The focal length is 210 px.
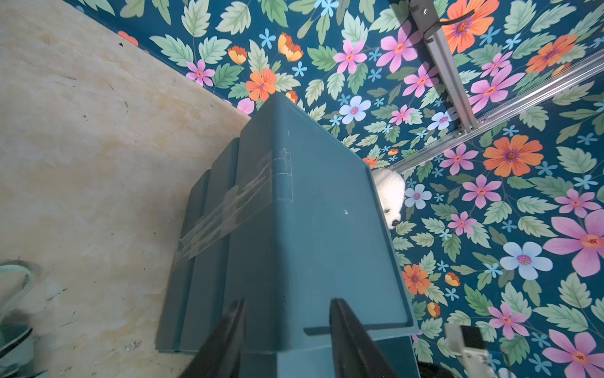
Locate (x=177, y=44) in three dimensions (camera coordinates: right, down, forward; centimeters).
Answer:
(-22.7, -27.3, 41.9)

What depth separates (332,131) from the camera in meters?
0.658

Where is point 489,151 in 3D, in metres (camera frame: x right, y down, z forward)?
(0.606, -0.112, 0.646)

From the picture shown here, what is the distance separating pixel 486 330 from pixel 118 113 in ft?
3.047

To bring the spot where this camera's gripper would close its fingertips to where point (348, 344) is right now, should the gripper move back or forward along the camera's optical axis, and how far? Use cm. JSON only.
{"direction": "back", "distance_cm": 2.6}

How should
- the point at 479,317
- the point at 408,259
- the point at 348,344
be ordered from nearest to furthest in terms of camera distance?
the point at 348,344 < the point at 479,317 < the point at 408,259

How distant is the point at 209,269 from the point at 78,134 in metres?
0.256

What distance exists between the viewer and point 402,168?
2.653ft

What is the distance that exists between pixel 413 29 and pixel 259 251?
555 mm

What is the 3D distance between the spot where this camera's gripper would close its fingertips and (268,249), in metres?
0.044

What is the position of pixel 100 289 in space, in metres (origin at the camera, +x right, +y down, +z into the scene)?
(-0.209, 0.101, 0.229)

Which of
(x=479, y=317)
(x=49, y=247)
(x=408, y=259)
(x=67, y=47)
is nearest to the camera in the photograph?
(x=49, y=247)

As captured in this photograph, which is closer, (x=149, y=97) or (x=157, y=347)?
(x=157, y=347)

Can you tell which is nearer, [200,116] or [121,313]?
[121,313]

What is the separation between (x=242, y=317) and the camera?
0.298 ft

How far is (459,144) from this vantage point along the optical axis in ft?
2.327

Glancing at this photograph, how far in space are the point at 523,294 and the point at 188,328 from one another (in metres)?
0.760

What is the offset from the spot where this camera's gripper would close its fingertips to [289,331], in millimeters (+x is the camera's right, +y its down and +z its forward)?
(-1, 18, 14)

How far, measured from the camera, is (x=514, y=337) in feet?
1.695

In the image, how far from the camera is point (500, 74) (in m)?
0.548

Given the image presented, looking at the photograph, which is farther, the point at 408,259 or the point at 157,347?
the point at 408,259

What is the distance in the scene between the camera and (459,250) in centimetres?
64.2

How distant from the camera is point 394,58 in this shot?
0.498 metres

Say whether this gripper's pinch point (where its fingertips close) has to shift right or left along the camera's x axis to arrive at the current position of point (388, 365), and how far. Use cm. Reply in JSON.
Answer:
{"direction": "right", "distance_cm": 2.8}

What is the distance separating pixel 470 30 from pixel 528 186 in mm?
415

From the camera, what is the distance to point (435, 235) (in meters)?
0.698

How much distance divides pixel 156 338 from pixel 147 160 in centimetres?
22.6
